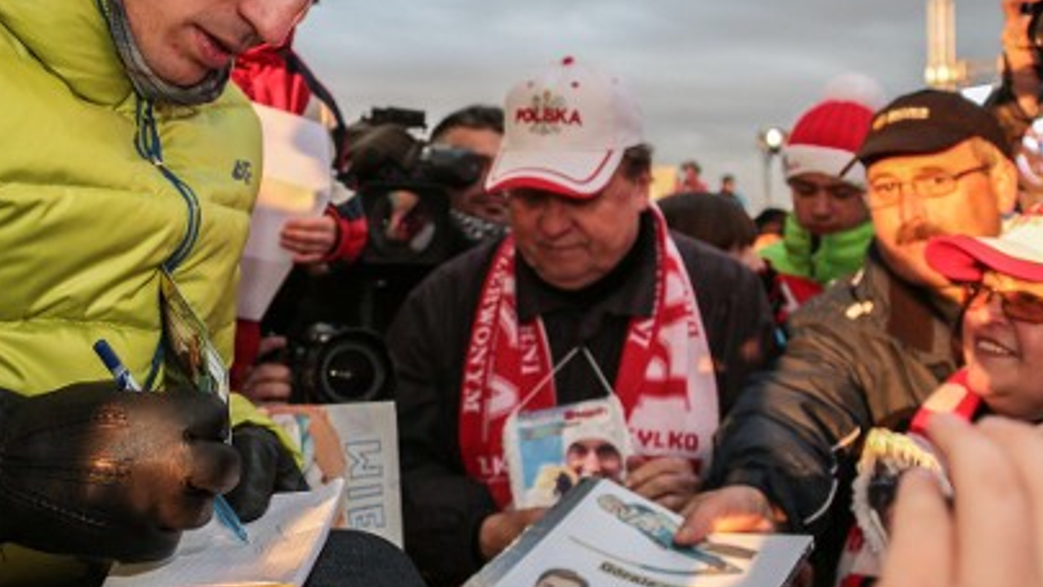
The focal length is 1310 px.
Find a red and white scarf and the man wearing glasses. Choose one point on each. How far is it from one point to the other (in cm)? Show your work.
Red and white scarf: pixel (639, 384), depth ≈ 165.1 cm
Man wearing glasses: pixel (864, 328), depth ≈ 153.3 cm
Offset across the image ≈ 25.4 cm
Depth offset = 165.1 - 153.3 = 11.8 cm
Distance = √(offset across the image² + depth offset²) = √(25.4² + 11.8²) = 28.0 cm
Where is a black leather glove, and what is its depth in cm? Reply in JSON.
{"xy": [70, 469], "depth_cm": 81.2}
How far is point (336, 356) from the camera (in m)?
1.608
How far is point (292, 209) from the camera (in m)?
1.613
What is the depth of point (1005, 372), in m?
1.319
